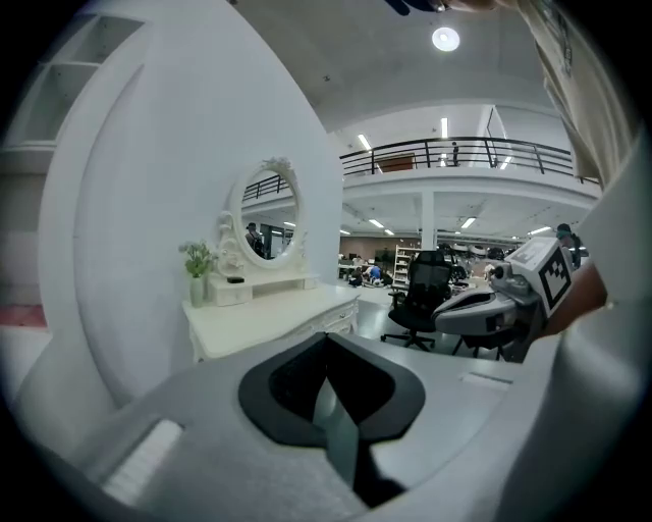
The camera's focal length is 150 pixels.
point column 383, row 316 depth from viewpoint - 259.1 cm
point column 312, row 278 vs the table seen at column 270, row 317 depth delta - 52.8 cm
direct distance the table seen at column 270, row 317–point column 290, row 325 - 10.3 cm
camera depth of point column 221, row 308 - 57.2 cm
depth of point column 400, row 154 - 305.2 cm
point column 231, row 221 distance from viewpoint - 69.3 cm
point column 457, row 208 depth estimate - 309.3 cm
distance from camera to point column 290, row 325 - 53.4 cm
